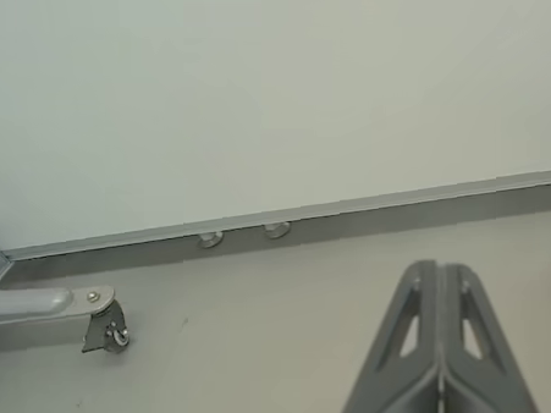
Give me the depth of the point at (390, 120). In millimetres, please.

740 mm, roughly.

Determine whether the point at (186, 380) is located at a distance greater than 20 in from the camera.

Yes

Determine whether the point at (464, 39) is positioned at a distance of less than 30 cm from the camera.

No

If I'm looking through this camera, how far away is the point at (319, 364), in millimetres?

It's about 723 mm away.

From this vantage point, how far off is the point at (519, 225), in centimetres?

Looks like 78.7 cm.

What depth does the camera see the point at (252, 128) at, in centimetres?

About 79.4 cm.

